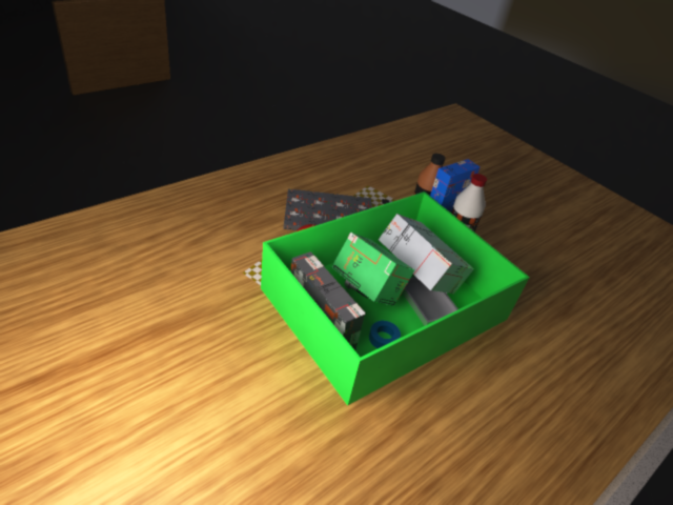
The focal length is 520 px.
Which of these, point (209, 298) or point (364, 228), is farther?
point (364, 228)

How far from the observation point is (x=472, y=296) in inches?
42.46

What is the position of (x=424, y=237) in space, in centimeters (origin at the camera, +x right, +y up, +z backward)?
(17.0, 3.0, -100.0)

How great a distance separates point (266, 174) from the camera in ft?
4.339

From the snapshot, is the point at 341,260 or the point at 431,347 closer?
the point at 431,347

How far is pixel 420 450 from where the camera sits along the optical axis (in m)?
0.803

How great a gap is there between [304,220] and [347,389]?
0.464 m

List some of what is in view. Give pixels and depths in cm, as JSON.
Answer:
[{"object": "box", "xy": [372, 269], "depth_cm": 95.4}, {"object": "tray", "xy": [427, 301], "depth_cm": 102.6}]

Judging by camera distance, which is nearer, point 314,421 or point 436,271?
point 314,421

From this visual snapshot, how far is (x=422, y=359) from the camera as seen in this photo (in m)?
0.909

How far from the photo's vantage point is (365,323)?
3.219 feet

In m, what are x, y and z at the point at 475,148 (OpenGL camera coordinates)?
(0.427, 0.317, -1.580)

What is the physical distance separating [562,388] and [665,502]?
3.938 feet

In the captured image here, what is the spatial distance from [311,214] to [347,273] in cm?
25.6

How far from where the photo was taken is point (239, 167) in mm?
1327

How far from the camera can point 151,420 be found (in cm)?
78.1

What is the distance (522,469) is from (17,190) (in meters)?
2.547

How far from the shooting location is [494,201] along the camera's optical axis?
137.1cm
